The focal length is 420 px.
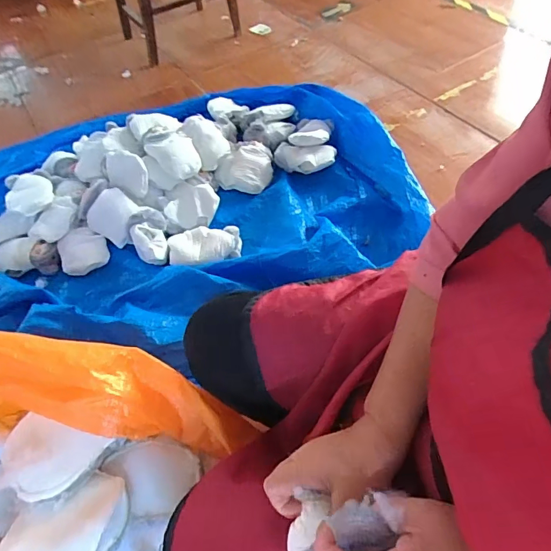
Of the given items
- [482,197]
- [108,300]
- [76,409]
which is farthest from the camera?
[108,300]

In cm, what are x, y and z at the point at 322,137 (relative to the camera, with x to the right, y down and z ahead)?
(14.0, -40.5, 122.2)

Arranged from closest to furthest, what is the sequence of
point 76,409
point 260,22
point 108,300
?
point 76,409
point 108,300
point 260,22

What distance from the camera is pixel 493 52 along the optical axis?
160.1cm

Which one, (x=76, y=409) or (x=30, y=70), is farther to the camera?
(x=30, y=70)

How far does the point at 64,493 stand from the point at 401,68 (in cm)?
156.4

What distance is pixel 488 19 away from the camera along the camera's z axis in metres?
1.719

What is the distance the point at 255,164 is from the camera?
119.9cm

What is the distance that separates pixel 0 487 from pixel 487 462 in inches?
22.95

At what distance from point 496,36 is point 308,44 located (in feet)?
2.496

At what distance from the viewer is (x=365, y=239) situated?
1094mm

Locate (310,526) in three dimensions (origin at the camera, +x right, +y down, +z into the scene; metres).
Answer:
(0.028, 0.202, 0.338)

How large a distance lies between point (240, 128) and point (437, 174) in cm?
61.7

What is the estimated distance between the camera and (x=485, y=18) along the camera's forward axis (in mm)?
1724

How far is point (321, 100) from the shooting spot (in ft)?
4.229

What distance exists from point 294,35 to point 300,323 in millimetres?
1650

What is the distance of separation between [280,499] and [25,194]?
3.461 ft

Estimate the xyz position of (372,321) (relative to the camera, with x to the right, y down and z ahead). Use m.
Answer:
(0.109, 0.052, 0.466)

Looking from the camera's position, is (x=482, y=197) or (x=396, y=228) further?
(x=396, y=228)

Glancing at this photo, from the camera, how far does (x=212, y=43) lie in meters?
1.703

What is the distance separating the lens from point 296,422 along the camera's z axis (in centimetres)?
48.2

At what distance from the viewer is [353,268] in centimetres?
91.1
